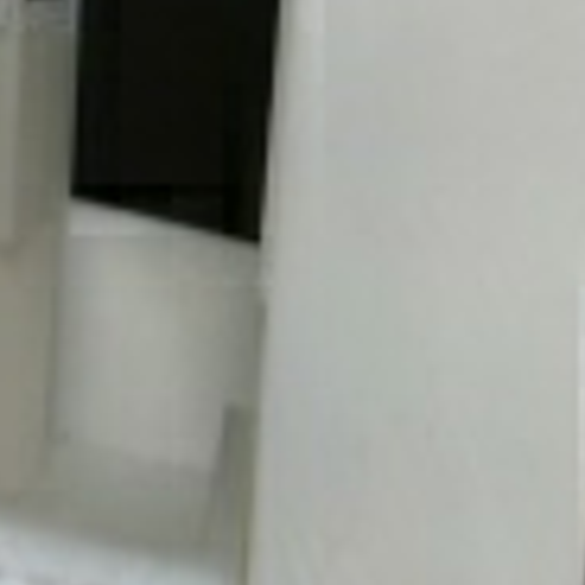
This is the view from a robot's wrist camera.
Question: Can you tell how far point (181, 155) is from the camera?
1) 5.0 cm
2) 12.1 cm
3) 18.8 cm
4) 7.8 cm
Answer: 3) 18.8 cm

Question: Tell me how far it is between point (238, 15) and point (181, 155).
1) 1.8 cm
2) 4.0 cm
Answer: 1) 1.8 cm

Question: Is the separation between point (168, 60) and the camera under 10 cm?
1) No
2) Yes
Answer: 1) No

